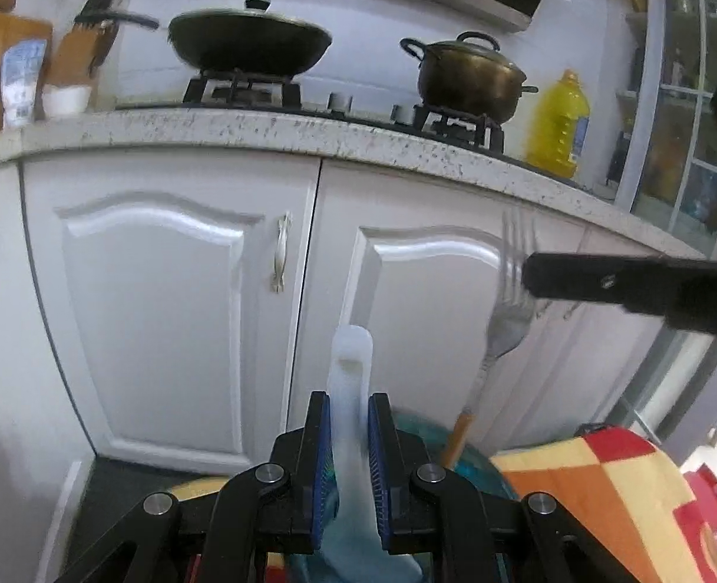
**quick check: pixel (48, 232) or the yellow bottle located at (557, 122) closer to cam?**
pixel (48, 232)

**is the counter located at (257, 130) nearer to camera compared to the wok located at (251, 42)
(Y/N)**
Y

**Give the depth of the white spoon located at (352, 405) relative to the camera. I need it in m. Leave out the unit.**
0.114

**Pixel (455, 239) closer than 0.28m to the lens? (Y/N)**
N

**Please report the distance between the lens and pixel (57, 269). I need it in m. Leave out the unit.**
0.421

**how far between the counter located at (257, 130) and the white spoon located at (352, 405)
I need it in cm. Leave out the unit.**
35.9

